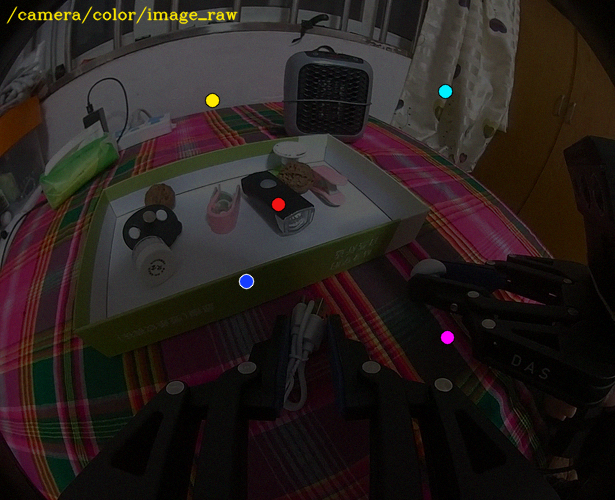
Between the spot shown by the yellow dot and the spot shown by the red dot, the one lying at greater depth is the spot shown by the yellow dot.
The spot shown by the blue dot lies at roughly 11.1 centimetres from the camera.
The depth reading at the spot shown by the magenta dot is 13.2 centimetres.
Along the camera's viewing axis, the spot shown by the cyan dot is 48.1 centimetres out.
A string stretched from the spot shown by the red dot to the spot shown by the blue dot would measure 7.3 centimetres.
